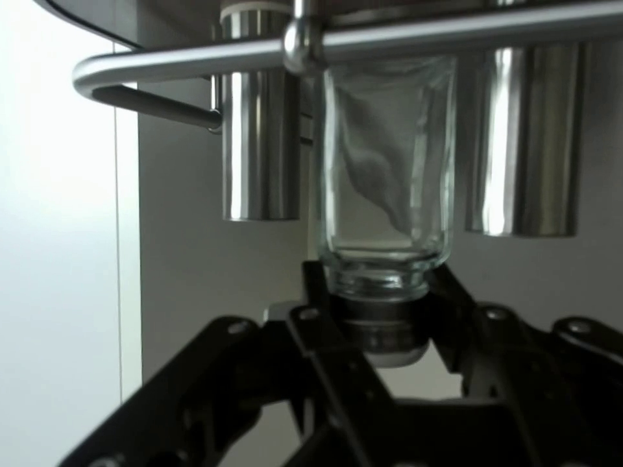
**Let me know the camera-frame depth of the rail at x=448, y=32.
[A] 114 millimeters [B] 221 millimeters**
[A]

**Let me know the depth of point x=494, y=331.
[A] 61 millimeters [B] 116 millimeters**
[B]

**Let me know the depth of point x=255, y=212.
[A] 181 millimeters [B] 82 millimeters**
[A]

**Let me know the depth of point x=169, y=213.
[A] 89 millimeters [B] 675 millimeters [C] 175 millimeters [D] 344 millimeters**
[D]

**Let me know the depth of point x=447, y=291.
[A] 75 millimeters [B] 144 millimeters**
[B]

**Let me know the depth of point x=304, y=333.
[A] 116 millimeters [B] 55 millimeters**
[A]

